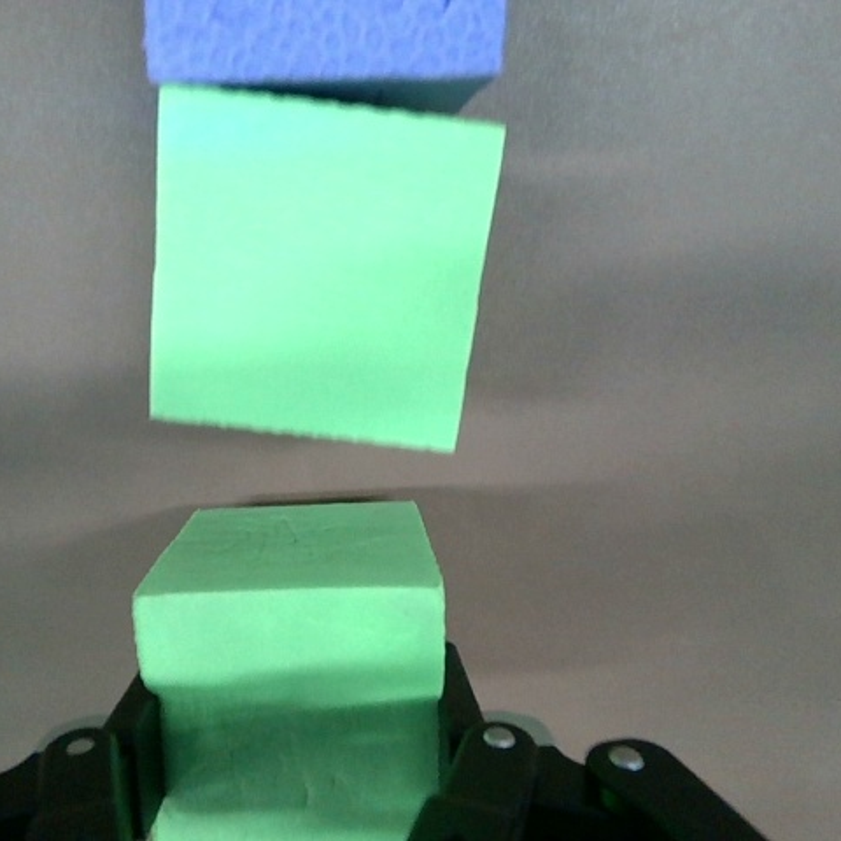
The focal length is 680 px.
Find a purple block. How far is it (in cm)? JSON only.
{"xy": [321, 41], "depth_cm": 11.7}
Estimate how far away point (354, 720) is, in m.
0.12
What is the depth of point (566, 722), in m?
0.23
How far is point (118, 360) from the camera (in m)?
0.19
